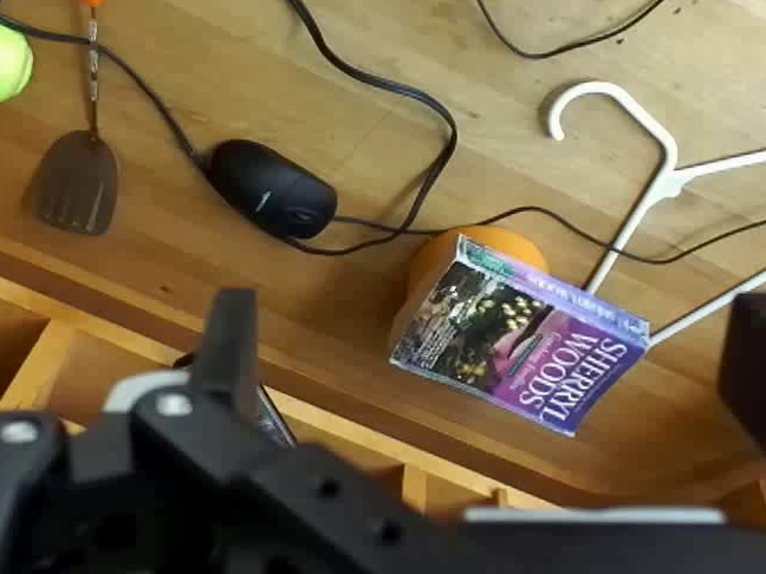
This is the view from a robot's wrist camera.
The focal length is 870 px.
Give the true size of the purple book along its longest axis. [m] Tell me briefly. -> 0.175 m, roughly.
